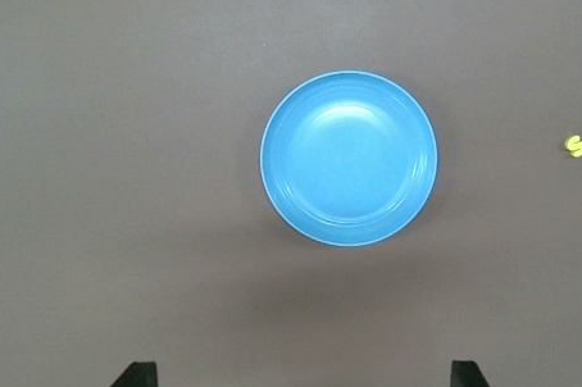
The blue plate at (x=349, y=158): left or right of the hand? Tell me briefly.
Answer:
Relative to my fingers, the blue plate at (x=349, y=158) is on my right.
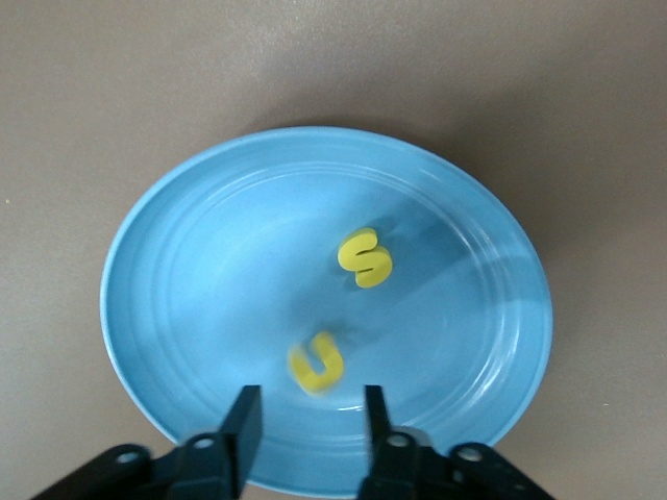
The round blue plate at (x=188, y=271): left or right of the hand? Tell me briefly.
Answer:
Relative to my fingers, the round blue plate at (x=188, y=271) is on my left.
